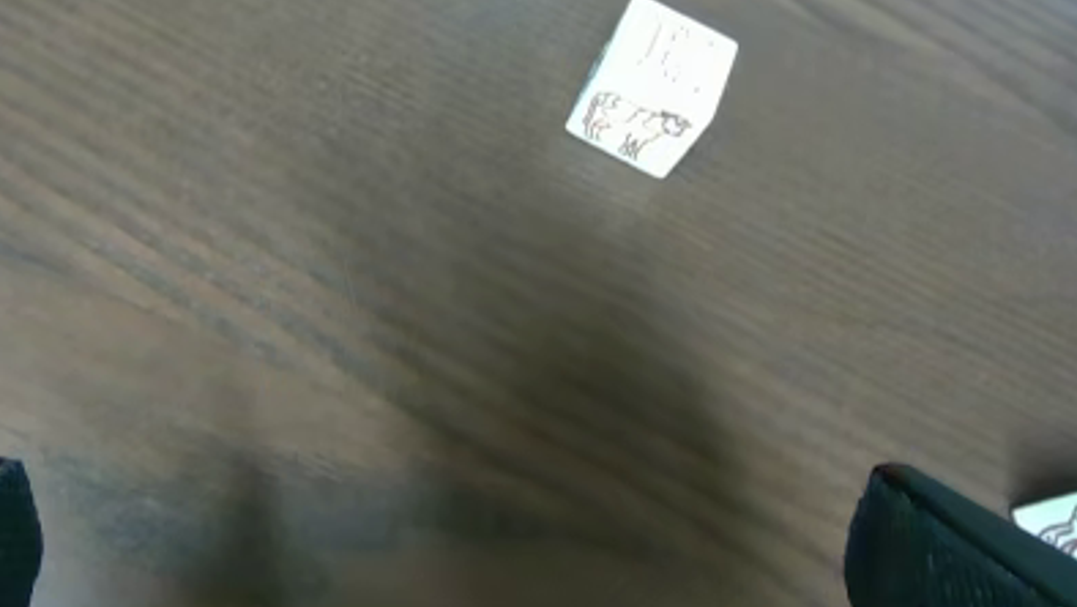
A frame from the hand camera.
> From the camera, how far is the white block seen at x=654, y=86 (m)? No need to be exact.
approximately 0.22 meters
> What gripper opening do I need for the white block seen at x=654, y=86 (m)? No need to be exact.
approximately 0.03 meters
